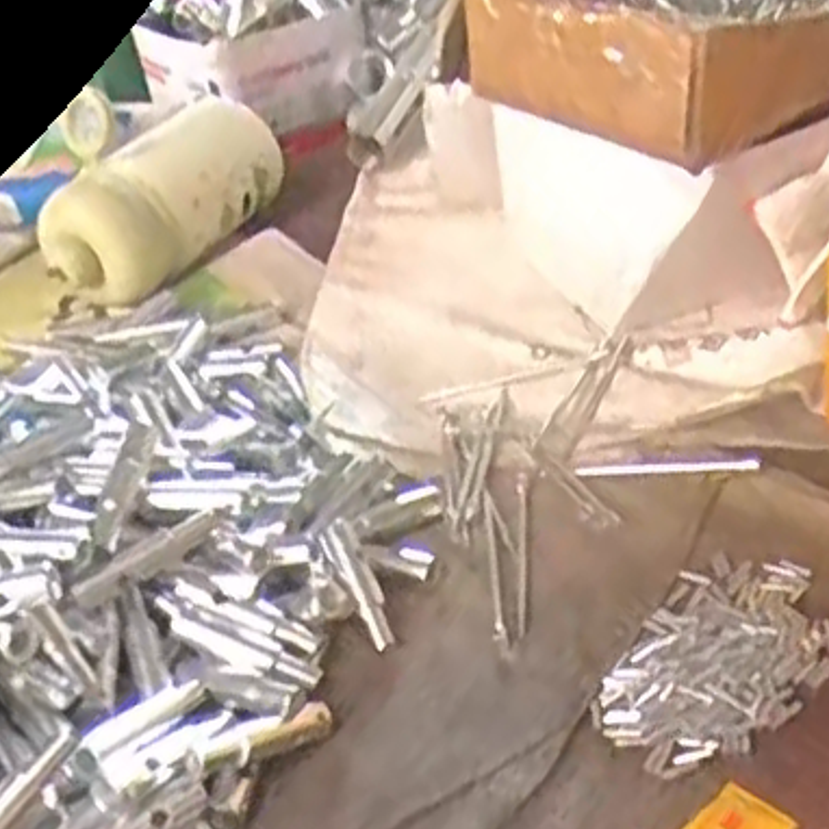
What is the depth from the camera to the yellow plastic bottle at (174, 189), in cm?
66.1
